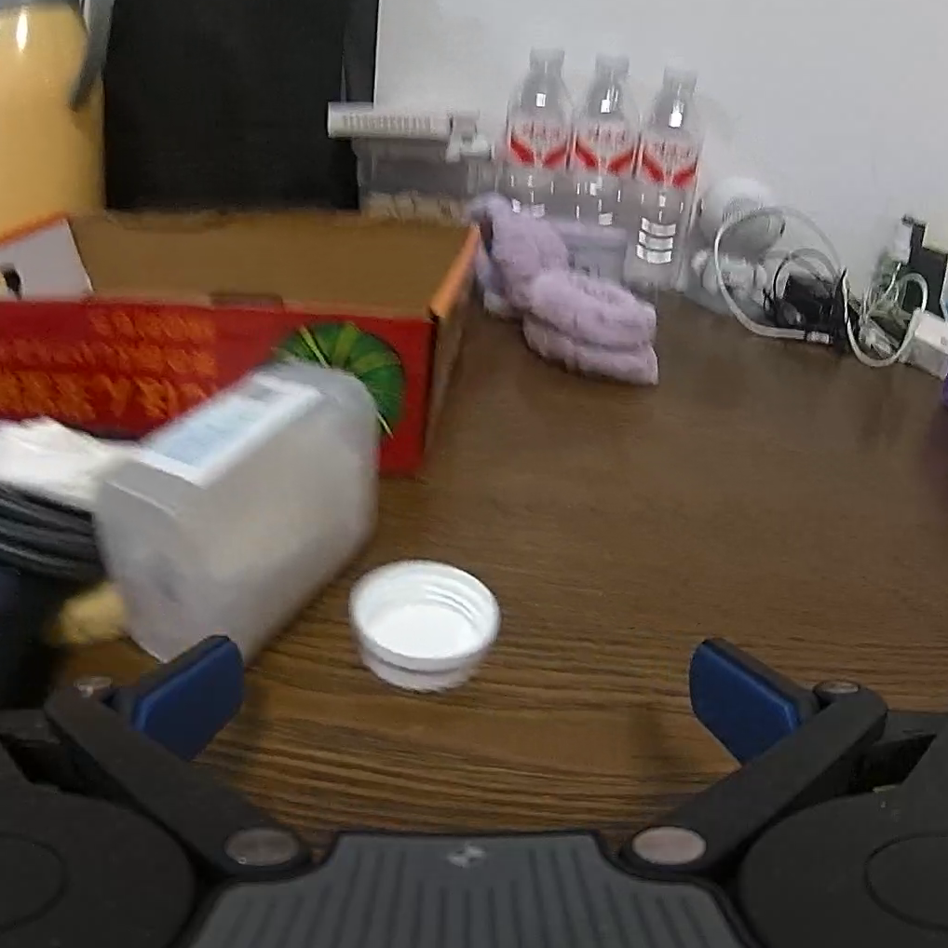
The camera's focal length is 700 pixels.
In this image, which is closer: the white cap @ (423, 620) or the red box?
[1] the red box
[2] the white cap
2

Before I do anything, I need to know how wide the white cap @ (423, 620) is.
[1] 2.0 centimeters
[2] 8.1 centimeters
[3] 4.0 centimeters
3

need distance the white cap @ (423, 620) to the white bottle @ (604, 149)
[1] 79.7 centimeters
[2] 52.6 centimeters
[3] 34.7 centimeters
2

